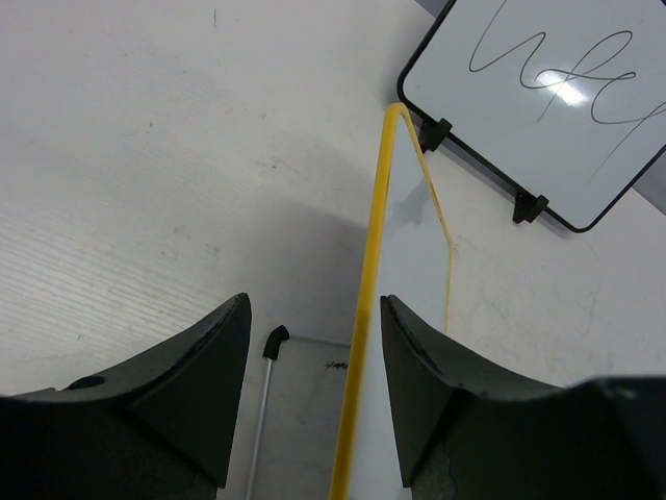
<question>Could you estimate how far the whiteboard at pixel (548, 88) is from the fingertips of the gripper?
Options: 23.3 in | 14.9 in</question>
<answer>14.9 in</answer>
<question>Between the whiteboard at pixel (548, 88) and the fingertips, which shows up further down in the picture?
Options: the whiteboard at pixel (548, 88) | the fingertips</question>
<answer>the fingertips</answer>
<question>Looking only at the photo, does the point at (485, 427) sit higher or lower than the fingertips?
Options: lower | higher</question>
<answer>lower</answer>
